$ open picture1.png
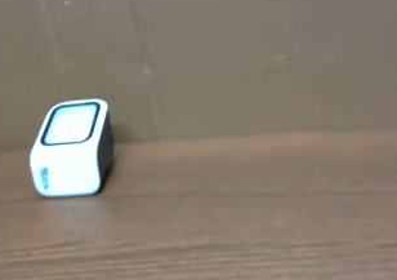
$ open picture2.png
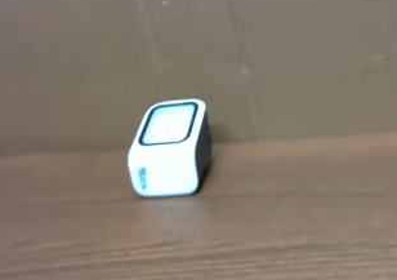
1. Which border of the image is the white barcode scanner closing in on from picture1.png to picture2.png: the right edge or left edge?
right edge
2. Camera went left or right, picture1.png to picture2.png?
left
